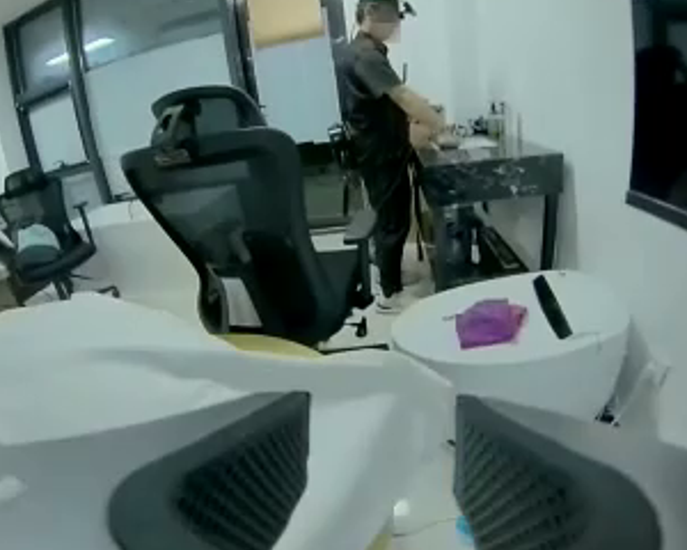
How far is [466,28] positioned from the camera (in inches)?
64.01

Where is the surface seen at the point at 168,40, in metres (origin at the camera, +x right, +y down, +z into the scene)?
(-1.528, -1.904, 2.373)

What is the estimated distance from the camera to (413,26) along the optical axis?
1902 mm

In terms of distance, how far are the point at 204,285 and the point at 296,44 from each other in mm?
2212

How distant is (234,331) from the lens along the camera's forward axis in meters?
1.002

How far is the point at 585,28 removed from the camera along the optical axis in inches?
27.89

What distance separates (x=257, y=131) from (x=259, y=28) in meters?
2.365

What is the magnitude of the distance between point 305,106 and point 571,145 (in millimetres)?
2159

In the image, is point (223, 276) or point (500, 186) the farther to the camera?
point (500, 186)

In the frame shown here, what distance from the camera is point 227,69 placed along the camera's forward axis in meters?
2.465

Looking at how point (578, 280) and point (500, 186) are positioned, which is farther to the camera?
point (500, 186)

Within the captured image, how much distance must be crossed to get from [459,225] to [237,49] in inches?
90.44

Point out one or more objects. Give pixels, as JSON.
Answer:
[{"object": "cloth", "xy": [154, 344]}]

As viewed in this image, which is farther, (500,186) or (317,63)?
(317,63)

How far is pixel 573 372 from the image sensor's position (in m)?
0.736

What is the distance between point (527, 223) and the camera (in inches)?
52.65

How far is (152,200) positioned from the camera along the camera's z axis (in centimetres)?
87.1

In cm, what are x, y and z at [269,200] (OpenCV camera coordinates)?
(-17.4, -16.9, 78.0)
